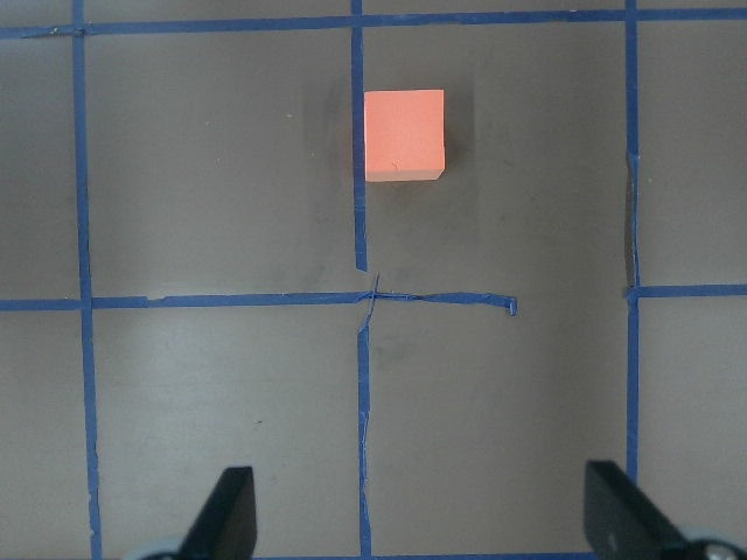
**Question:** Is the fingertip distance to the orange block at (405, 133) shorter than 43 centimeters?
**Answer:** Yes

